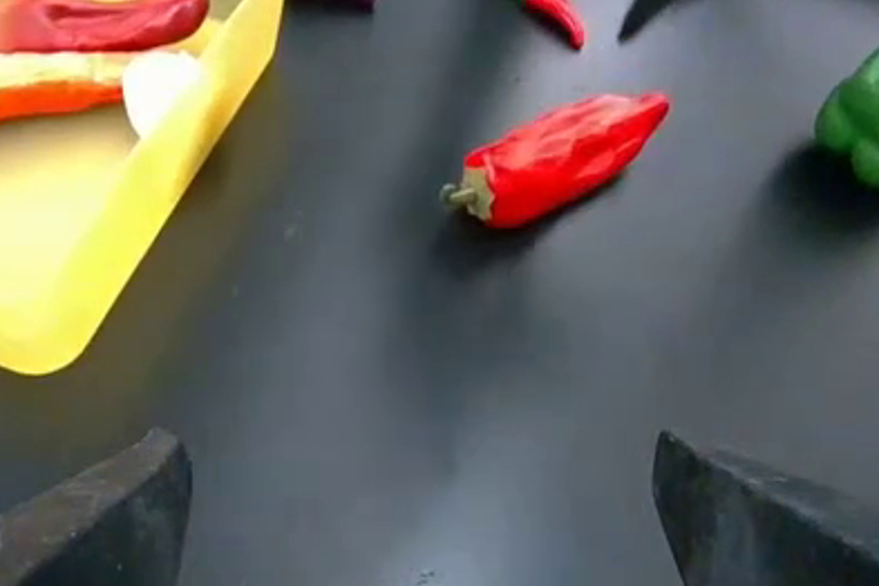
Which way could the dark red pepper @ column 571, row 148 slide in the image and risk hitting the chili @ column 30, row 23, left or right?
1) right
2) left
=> 2) left
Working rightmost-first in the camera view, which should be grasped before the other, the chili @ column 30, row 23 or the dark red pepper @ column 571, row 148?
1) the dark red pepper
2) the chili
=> 1) the dark red pepper
